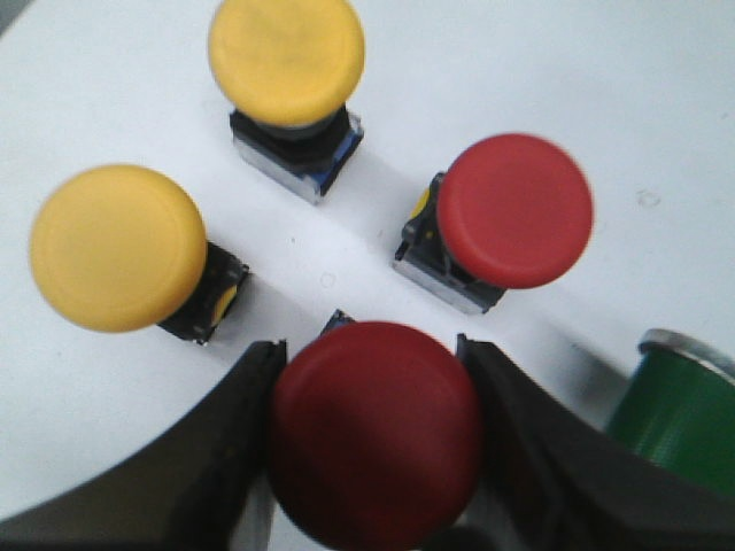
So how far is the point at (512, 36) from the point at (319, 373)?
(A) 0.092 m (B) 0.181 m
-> B
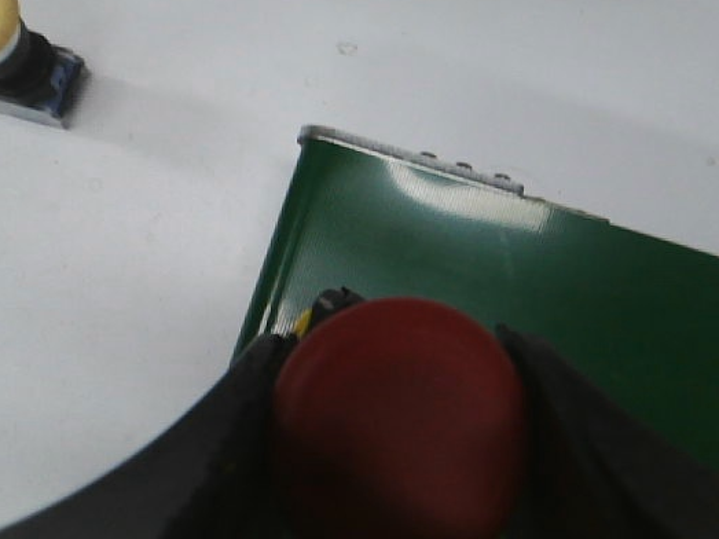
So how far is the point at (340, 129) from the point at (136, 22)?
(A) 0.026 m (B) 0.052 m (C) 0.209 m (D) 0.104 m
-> D
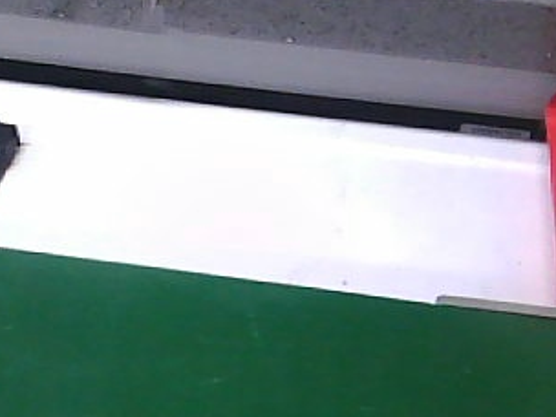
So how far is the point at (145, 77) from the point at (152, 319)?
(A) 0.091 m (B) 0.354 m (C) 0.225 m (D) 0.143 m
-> C
